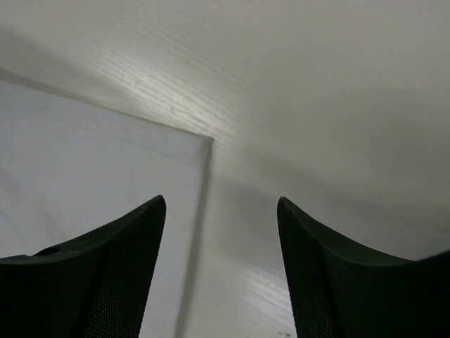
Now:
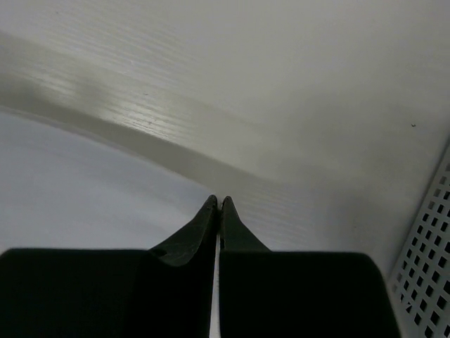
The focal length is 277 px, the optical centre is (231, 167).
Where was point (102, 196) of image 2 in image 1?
hidden
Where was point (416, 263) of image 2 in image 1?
out of view
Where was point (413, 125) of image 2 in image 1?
out of view
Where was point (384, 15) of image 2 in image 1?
out of view
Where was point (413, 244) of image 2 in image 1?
out of view
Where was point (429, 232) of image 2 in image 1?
out of view
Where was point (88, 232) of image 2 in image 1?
hidden
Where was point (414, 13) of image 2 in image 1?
out of view
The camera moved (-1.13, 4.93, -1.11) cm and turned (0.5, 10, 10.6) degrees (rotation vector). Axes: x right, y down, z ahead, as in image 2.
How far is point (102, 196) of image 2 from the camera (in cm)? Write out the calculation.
Same point in image 1: hidden, so can't triangulate
Estimated depth ≈ 22.0 cm
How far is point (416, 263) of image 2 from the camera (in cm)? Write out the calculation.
Same point in image 1: out of view, so can't triangulate
Estimated depth ≈ 21.3 cm
